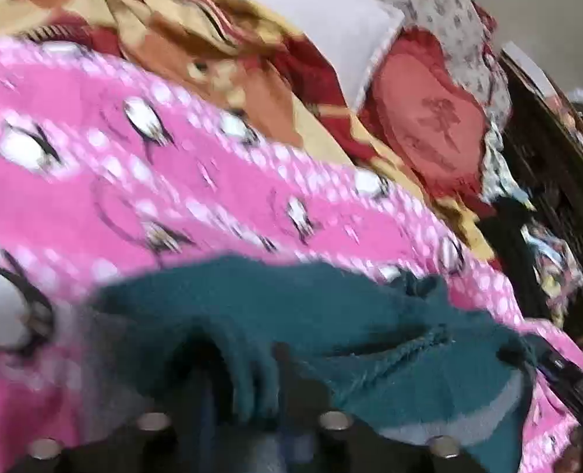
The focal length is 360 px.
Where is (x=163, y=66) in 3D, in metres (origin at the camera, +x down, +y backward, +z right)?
(-0.205, -0.370, -0.144)

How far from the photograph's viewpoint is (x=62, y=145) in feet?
0.647

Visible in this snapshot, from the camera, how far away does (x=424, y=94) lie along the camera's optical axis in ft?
2.302

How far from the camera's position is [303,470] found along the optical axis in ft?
0.222

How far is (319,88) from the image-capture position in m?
0.510

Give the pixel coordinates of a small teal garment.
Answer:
(370, 339)

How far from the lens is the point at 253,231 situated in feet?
1.028

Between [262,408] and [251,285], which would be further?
[251,285]

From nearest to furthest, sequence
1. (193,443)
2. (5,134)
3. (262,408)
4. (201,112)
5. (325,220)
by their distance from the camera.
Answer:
(193,443) < (262,408) < (5,134) < (201,112) < (325,220)

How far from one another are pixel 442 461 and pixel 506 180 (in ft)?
3.322

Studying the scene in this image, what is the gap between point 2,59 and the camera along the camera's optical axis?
19.8cm

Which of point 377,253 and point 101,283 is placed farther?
point 377,253

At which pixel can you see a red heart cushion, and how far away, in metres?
[428,112], 0.702 metres

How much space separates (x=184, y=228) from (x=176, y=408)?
14.2 cm

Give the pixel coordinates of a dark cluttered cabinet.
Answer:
(557, 194)

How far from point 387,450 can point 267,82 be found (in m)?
0.494

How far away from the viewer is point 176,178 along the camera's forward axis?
0.864ft

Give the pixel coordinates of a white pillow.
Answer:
[306,7]

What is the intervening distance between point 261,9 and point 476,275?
472 mm

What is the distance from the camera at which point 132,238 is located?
159 millimetres

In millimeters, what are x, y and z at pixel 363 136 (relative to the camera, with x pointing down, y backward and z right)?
(-158, -545, 116)
